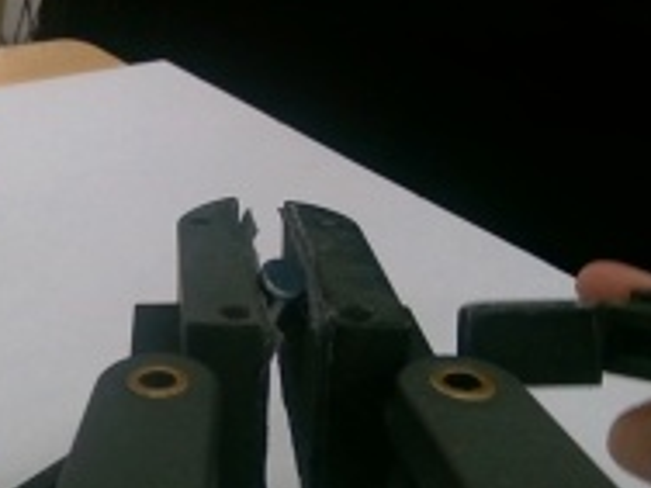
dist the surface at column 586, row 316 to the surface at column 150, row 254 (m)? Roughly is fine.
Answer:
Roughly 0.23 m.
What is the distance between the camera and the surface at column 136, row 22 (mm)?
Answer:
That's 1390 mm.
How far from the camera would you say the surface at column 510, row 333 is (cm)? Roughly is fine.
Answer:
It's about 21 cm away.
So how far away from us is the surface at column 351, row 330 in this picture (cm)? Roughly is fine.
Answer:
Around 8 cm.
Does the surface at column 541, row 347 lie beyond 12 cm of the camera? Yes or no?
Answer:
yes
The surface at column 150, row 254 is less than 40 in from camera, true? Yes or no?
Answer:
yes
